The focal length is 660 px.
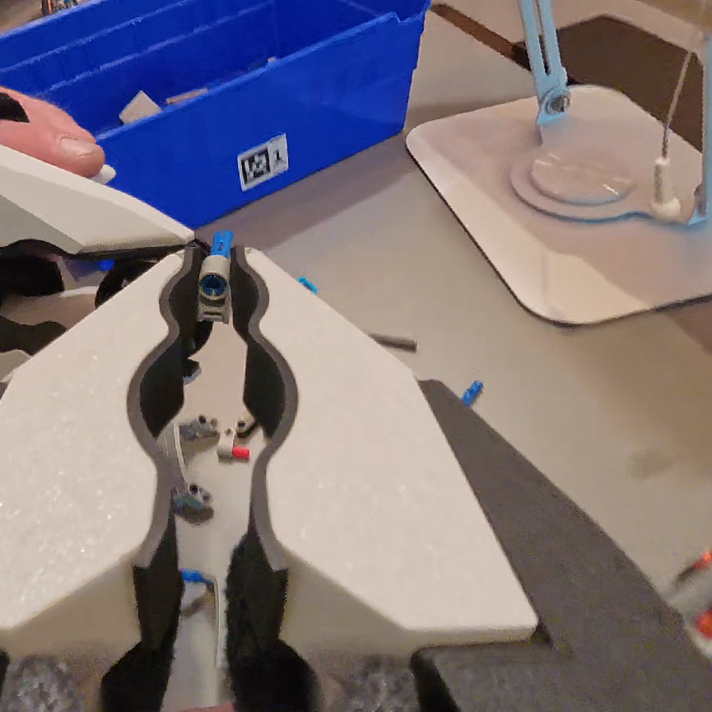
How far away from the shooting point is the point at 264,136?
44.0 centimetres

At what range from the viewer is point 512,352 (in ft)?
1.270

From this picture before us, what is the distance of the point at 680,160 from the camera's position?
0.487 m

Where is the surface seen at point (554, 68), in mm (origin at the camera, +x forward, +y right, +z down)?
(491, 130, -202)

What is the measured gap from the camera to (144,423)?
8.4cm

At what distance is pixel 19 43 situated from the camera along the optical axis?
1.546ft

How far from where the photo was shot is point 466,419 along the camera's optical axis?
3.72 inches

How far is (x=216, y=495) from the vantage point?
32.7cm

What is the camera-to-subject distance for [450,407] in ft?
0.315

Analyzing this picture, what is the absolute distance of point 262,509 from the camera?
76 mm
